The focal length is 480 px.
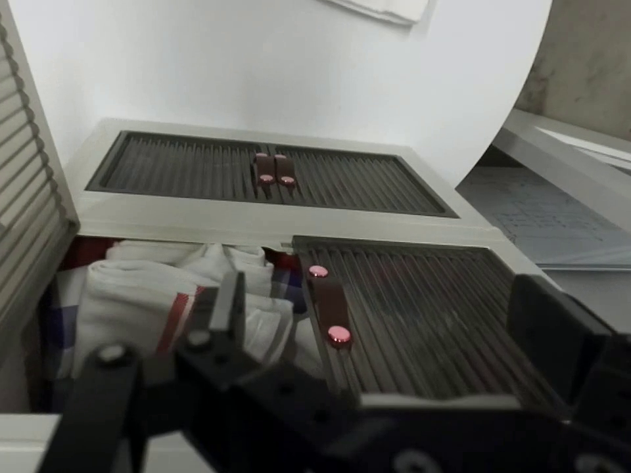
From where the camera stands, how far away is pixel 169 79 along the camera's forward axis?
0.658m

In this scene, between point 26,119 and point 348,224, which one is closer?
point 26,119

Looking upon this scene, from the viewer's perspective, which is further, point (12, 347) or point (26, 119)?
point (26, 119)

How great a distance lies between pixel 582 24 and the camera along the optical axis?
1.476 metres

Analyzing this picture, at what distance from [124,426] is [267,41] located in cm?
64.4

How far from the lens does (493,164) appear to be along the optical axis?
4.245ft

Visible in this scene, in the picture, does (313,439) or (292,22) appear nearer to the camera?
(313,439)

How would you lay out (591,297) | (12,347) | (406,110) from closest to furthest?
(12,347) → (406,110) → (591,297)

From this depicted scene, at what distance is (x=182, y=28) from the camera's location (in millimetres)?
630

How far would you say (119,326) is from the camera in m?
0.371

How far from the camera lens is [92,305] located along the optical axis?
1.193 ft

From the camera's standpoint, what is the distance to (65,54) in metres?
0.624

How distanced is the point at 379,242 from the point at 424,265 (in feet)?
0.156

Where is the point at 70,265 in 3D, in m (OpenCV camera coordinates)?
(-0.206, 0.025, 0.394)

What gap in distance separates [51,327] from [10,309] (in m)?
0.078

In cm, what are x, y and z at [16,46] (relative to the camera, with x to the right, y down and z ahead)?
(-21.3, -13.5, 33.2)

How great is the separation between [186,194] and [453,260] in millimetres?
272

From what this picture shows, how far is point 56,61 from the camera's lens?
627 mm

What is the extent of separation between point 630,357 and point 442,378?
8.66 inches

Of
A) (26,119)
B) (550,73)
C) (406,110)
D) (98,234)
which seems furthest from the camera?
(550,73)

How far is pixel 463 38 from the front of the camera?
0.701 m

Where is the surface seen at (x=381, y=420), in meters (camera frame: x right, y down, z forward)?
(0.011, 0.032, 0.085)

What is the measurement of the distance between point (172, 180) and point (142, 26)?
0.251 metres
